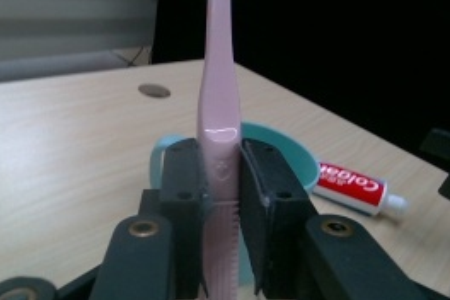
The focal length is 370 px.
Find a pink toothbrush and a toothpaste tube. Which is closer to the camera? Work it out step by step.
Pink toothbrush: pixel (219, 113), depth ≈ 9.8 cm
Toothpaste tube: pixel (355, 190), depth ≈ 38.1 cm
Compare the depths: 9.8 < 38.1
Closer to the camera: pink toothbrush
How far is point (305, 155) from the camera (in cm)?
27.0
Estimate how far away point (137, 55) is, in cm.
208.1
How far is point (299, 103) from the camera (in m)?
0.626
